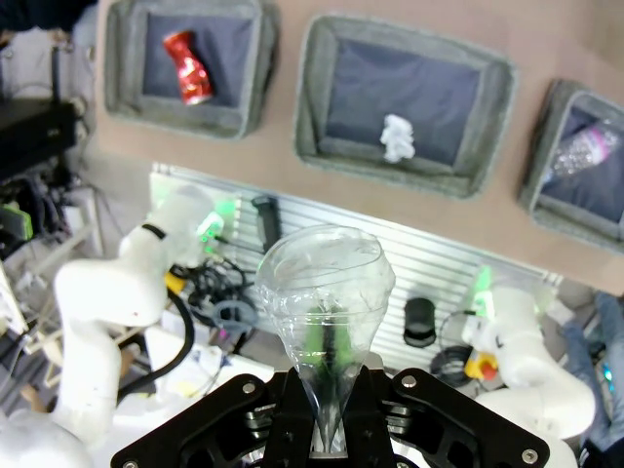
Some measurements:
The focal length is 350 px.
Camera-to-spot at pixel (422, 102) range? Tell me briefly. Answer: The camera is 489 millimeters from the spot at pixel (422, 102).
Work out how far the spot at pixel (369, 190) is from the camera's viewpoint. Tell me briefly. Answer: Roughly 590 millimeters from the viewpoint.
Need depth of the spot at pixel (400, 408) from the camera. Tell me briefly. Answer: The depth is 98 millimeters.
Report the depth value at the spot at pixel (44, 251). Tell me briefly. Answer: Somewhere near 2353 millimeters.
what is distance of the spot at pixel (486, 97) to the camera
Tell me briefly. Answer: The depth is 454 millimeters.
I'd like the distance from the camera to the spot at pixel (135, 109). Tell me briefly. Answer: Roughly 588 millimeters.
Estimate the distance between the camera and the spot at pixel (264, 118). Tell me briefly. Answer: Estimated at 565 millimeters.
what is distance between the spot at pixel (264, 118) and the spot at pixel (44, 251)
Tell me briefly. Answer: Around 2765 millimeters.
